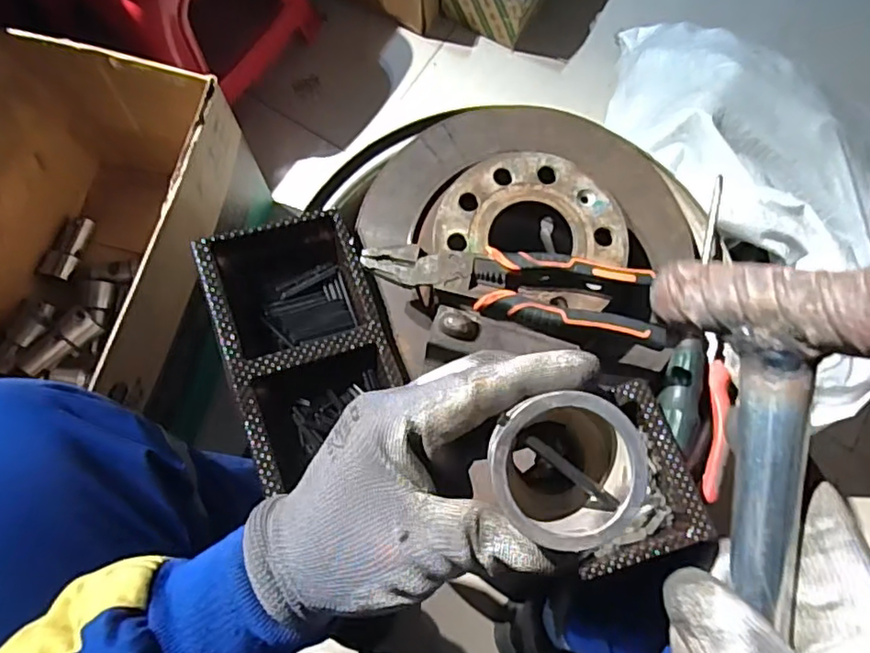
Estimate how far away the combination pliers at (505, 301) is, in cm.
43.9
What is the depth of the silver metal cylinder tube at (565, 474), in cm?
20.5
